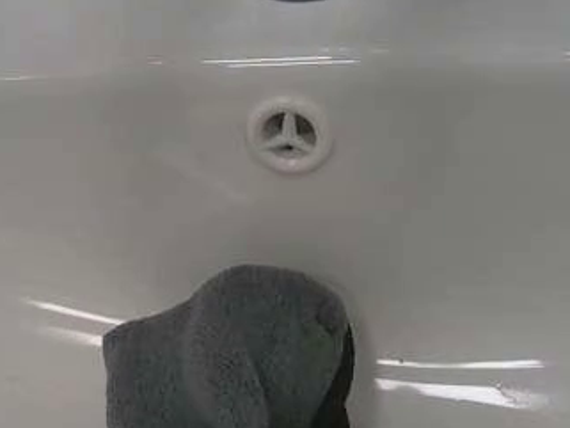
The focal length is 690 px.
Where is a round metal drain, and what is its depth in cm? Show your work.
Location: (286, 130)
Opposite edges: (247, 134), (329, 134)
Size in the image = 329 - 247 = 82 px
Real size ≈ 2.8 cm
Depth = focal length · real size / size in the image = 690 · 2.8 / 82 = 23.6 cm
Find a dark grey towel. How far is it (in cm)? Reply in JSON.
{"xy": [231, 379], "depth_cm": 19.7}
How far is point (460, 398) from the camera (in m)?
0.253
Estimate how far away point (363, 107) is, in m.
0.218
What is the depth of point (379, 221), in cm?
24.1
